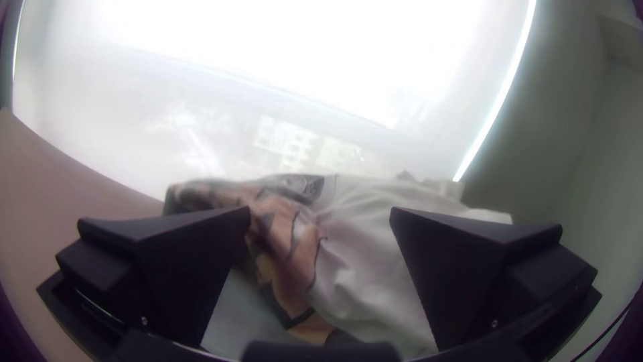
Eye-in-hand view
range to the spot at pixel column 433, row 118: 0.496 meters.
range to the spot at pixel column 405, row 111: 0.490 meters.
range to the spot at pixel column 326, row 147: 0.533 meters.
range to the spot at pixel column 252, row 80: 0.466 meters.
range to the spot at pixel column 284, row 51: 0.438 meters.
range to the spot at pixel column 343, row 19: 0.406 meters.
